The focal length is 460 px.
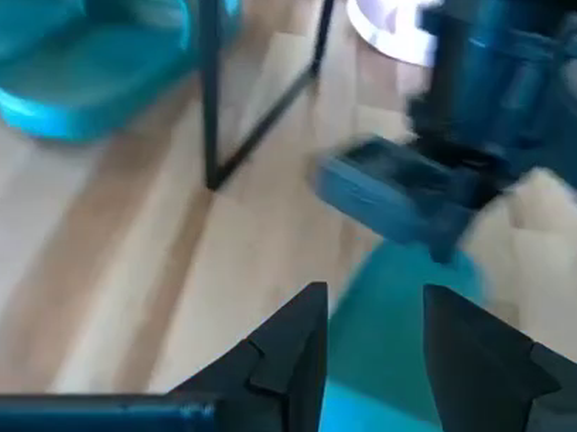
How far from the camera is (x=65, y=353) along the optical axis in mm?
241

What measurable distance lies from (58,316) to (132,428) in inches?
9.69

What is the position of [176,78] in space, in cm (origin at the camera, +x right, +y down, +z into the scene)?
(-9.1, -11.4, 39.3)

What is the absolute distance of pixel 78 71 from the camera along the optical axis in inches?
14.16

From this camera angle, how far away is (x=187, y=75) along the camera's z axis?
0.409 meters

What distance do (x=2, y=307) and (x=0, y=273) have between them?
22 mm

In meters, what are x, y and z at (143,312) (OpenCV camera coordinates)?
(-0.078, 0.053, 0.259)

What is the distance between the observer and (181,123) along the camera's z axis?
0.369m

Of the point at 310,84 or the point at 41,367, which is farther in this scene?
the point at 310,84

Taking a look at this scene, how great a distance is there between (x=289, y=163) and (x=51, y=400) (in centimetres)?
32.1

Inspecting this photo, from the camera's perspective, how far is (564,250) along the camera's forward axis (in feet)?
1.055

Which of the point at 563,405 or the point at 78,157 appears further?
the point at 78,157

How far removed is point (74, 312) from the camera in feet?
0.840

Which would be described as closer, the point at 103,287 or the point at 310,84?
the point at 103,287

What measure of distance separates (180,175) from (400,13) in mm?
313

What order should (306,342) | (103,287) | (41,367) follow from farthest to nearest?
(103,287), (41,367), (306,342)

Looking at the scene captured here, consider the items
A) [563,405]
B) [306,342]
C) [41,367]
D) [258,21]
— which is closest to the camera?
[563,405]

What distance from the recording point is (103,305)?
0.260 metres

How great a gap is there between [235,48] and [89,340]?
310 mm

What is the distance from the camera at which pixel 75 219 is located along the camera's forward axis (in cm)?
29.7

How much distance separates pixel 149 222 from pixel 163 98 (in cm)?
13.3

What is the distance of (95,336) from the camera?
0.248 m

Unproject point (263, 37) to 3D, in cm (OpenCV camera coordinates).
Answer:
(-2.4, -18.1, 47.4)
